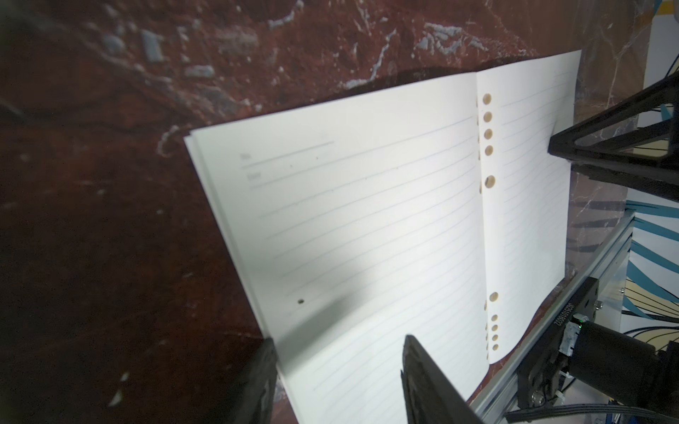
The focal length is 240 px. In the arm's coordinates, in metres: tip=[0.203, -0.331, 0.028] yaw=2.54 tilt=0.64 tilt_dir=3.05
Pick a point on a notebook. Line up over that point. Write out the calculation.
Notebook: at (390, 200)
Spot straight below the gripper: (320, 325)
Offset right in the picture ≈ 0.037 m
Offset up in the picture ≈ 0.050 m
Picture right, in the arm's axes = (cos(yaw), sin(yaw)) = (cos(2.54), sin(2.54)) = (-0.824, 0.566)
Picture up, in the arm's axes = (-sin(yaw), cos(yaw)) = (-0.566, -0.824)
Move = offset right × picture right + offset up × picture up = 0.037 × (-0.824, 0.566) + 0.050 × (-0.566, -0.824) = (-0.059, -0.020) m
Goal = tip + move = (0.203, -0.331) + (-0.059, -0.020) = (0.144, -0.351) m
Length of the move = √((-0.059)² + (-0.020)²) = 0.062 m
Lined up to begin with (within 0.02 m)? 0.062 ≥ 0.02, so no
